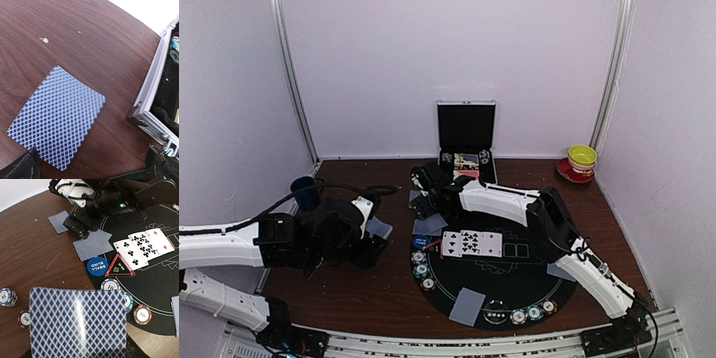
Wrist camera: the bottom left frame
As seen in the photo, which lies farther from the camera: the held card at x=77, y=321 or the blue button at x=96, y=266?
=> the blue button
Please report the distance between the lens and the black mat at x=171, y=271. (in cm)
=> ~27.0 cm
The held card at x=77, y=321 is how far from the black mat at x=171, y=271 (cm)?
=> ~30.3 cm
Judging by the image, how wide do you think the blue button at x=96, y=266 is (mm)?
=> ~47 mm
